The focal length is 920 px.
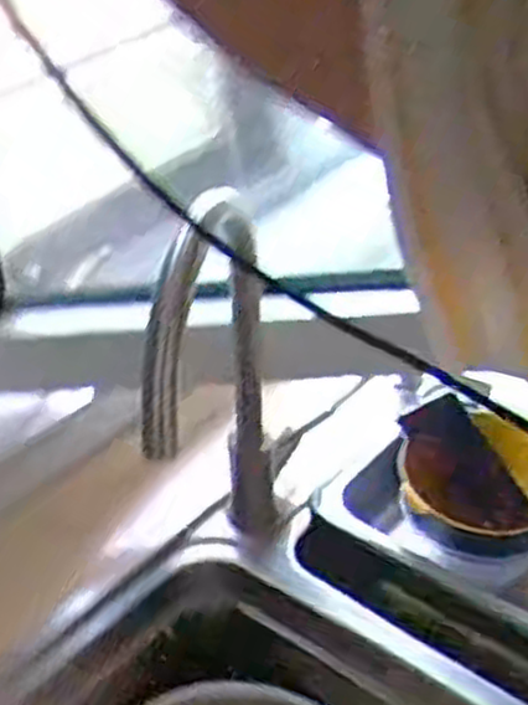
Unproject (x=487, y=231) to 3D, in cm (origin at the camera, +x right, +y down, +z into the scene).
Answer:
(5.9, -3.2, 25.9)

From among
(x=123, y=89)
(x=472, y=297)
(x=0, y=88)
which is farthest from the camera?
(x=0, y=88)

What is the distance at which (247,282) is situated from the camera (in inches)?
29.31

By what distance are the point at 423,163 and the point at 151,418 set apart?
1.082ft

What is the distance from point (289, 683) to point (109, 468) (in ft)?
0.817

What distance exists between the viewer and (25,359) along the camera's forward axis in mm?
763

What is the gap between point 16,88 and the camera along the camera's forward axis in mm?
847

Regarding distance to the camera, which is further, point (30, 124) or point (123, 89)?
point (30, 124)

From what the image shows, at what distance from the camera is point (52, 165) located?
890 millimetres

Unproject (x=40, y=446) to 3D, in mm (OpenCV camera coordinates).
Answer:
(-196, 82, 785)

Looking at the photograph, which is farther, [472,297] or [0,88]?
[0,88]

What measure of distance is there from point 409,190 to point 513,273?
0.040 meters

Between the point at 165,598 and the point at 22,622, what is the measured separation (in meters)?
0.129

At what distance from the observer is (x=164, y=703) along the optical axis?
0.791m

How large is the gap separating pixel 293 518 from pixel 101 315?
0.253 meters

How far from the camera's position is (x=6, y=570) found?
785 mm

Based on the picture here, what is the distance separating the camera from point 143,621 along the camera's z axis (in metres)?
0.805

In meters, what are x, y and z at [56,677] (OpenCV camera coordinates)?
(-0.184, 0.289, 0.783)

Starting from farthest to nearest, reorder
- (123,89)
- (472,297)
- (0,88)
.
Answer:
(0,88), (123,89), (472,297)

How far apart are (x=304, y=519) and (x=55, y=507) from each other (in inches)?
8.93

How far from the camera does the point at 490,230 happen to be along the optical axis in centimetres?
25.9

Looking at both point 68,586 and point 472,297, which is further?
point 68,586

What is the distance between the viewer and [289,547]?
32.18 inches
